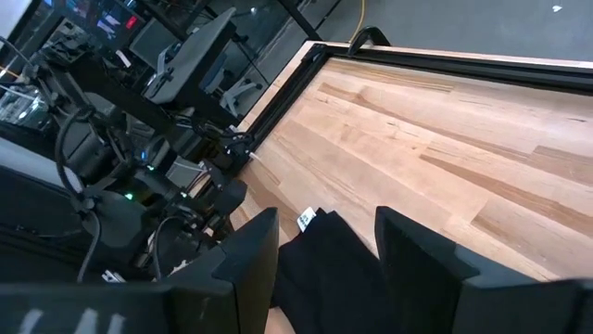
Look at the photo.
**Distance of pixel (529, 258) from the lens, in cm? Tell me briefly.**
From where the picture was taken, pixel (529, 258) is about 28 cm away.

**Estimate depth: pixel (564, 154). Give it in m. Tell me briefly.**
Seen from the camera, pixel (564, 154) lies at a depth of 0.31 m.

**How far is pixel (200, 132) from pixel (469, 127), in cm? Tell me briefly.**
A string stretched from pixel (200, 132) to pixel (469, 127) would measure 53 cm.

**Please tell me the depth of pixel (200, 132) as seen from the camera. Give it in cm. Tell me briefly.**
The depth of pixel (200, 132) is 68 cm.

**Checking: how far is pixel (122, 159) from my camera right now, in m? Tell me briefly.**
The distance between the lens and pixel (122, 159) is 0.39 m.

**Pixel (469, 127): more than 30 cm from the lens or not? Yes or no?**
Yes

